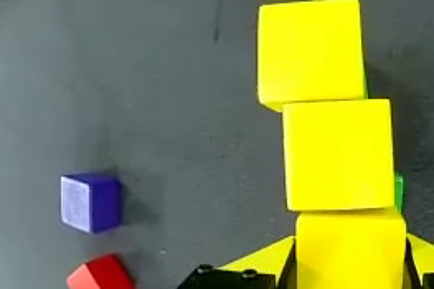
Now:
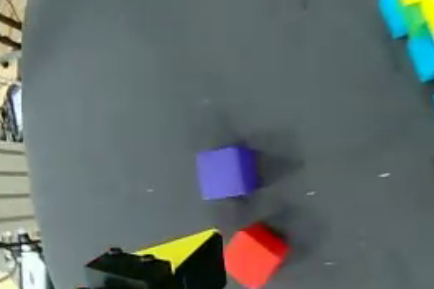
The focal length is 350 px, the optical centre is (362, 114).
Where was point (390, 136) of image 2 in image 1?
[253, 228]
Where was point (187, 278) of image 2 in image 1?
on the gripper
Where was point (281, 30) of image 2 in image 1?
[179, 58]
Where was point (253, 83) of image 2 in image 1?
[137, 110]
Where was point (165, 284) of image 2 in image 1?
on the gripper
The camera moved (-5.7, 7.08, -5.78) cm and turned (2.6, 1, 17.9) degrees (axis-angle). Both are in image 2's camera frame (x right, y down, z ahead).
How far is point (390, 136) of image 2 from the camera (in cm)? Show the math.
Same point in image 1: (253, 228)
Lens distortion: too large to triangulate
Depth by eye ≈ 22.9 cm
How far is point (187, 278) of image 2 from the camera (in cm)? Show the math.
Same point in image 1: it moves with the camera, so can't triangulate
Depth by eye ≈ 7.6 cm
